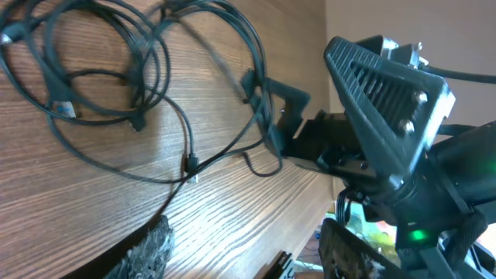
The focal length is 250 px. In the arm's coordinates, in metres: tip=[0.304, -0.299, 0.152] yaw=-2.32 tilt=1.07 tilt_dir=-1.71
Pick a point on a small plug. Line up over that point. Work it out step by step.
Small plug: at (191, 162)
Going straight down, the gripper lands at: (64, 191)
Offset right in the image ≈ 0.126 m
Offset up in the image ≈ 0.020 m
Image right, in the arm's axes = (cos(yaw), sin(yaw)) = (cos(-2.32), sin(-2.32)) = (-0.681, -0.732)
Image up, in the arm's axes = (-sin(yaw), cos(yaw)) = (0.732, -0.681)
Move = offset right · image right + offset up · image up = 0.126 · (-0.681, -0.732) + 0.020 · (0.732, -0.681) = (-0.071, -0.106) m
Target = tip + move = (0.304, -0.299) + (-0.071, -0.106) = (0.233, -0.405) m
Distance to move = √((-0.071)² + (-0.106)²) = 0.128 m
Lined up to begin with (within 0.02 m)? 0.128 ≥ 0.02, so no
